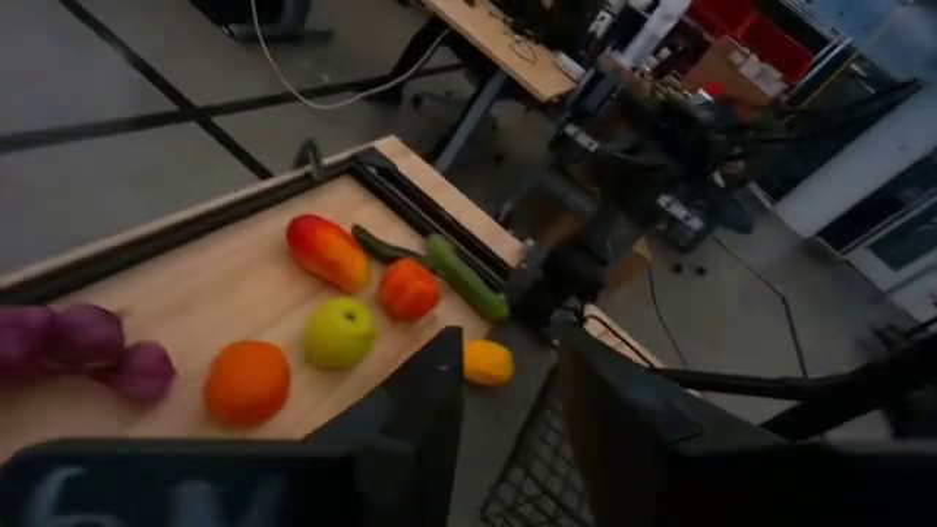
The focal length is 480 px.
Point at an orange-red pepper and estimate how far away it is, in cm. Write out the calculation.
Pixel: (407, 292)
Edges: (391, 316), (424, 267)
Size in the image = sqrt((424 - 391)**2 + (316 - 267)**2) = 59 px
True size ~ 7.3 cm
Depth = focal length * true size / size in the image = 480 * 7.3 / 59 = 59.4 cm
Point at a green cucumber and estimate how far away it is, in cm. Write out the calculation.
Pixel: (489, 305)
Edges: (426, 240), (504, 318)
Size in the image = sqrt((504 - 426)**2 + (318 - 240)**2) = 110 px
True size ~ 16.7 cm
Depth = focal length * true size / size in the image = 480 * 16.7 / 110 = 72.9 cm
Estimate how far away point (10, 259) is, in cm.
122.8
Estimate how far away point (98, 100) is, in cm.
173.4
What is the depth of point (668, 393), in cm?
7.2
